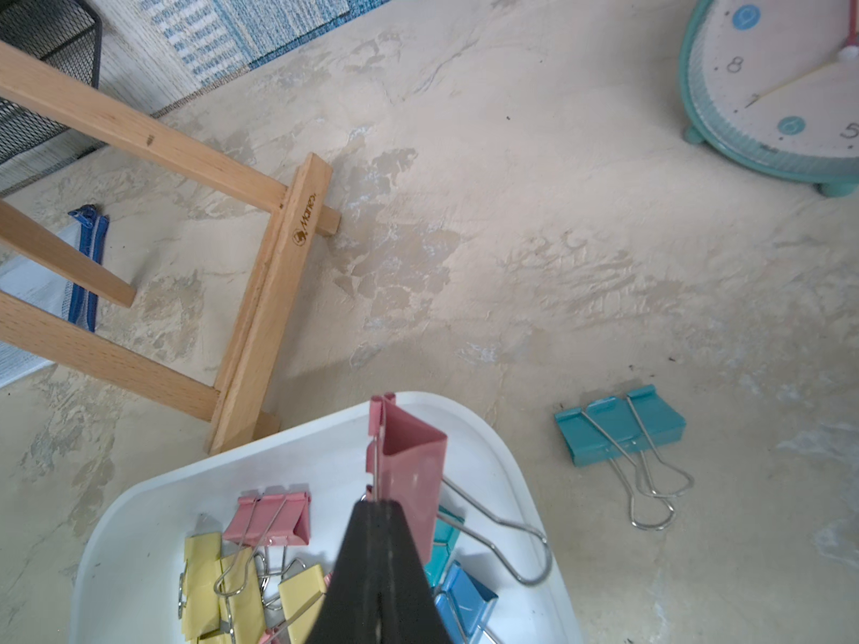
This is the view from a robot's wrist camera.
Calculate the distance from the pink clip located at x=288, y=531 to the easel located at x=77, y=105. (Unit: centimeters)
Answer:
Roughly 24.2 centimeters.
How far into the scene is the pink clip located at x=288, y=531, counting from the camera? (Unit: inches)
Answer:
About 8.6 inches.
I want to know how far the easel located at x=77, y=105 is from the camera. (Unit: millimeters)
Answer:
Maybe 181 millimeters.
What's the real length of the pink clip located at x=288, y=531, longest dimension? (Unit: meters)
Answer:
It's 0.051 meters long.
